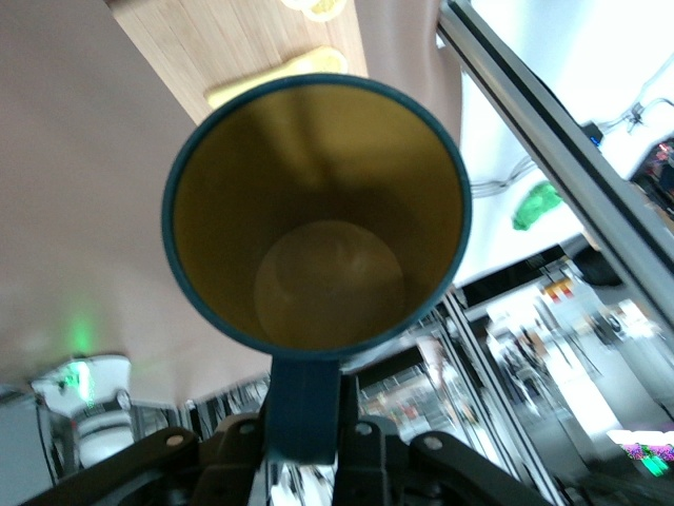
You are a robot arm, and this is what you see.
**How much distance lies between the spot at pixel (643, 170) and the spot at pixel (336, 163), point to point (centimetres)?**
149.7 cm

**Find the distance between the spot at pixel (44, 289) and the camera. [centimetres]**
72.3 cm

**the depth at the spot at pixel (318, 105) (centimetres)?**
12.9 cm

**How much distance separates the camera from the spot at pixel (643, 170) (centimetres)?**
127.7 cm

**Distance of the spot at pixel (258, 127) from the lens (centimetres)?**
13.4 cm

**what is distance of the spot at pixel (145, 24) to the camera
[centimetres]**
41.0 cm

**What's the range from the camera to the spot at pixel (218, 380) (centimetres)?**
152.2 cm

**From the camera, how far is the spot at pixel (336, 163) (centimetres)?**
15.5 cm

